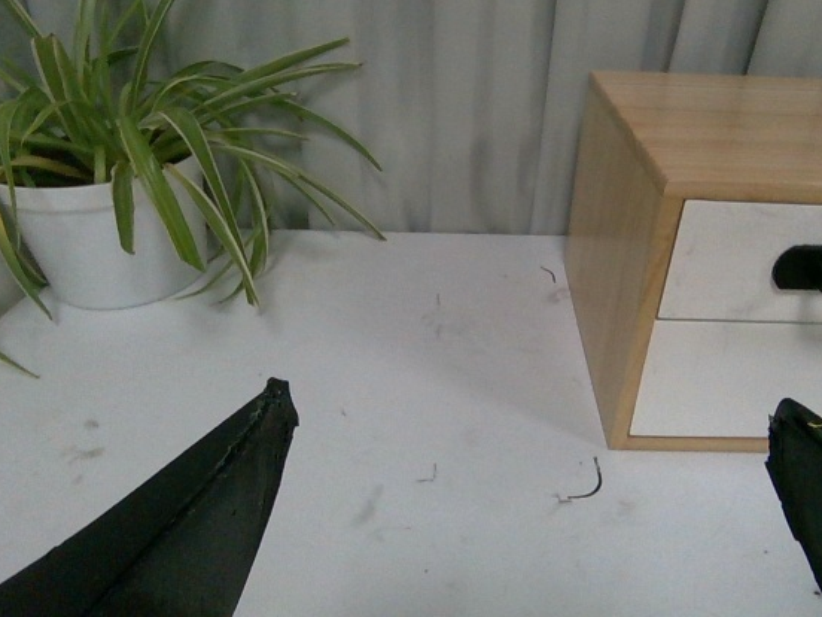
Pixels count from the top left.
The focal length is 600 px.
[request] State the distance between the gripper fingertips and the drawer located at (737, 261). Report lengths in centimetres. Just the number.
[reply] 28.2
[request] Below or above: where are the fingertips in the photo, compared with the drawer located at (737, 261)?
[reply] below
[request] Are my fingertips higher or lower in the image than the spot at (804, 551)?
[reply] higher
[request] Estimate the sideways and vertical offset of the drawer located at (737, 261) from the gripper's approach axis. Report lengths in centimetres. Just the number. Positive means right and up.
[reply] [14.7, -9.8]
